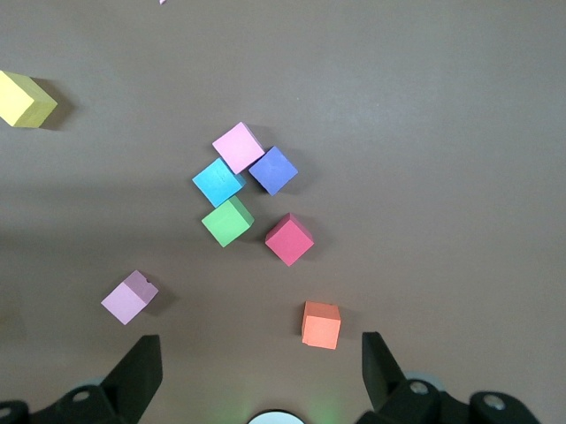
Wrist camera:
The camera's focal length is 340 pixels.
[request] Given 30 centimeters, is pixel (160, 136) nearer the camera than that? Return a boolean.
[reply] false
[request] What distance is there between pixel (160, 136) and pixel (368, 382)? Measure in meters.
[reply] Straight line: 0.570 meters.
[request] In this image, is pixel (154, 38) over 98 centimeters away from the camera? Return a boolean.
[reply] false
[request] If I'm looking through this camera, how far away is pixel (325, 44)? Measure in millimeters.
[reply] Roughly 568 millimeters.
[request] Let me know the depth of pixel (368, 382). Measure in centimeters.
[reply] Estimated at 13.8 centimeters.
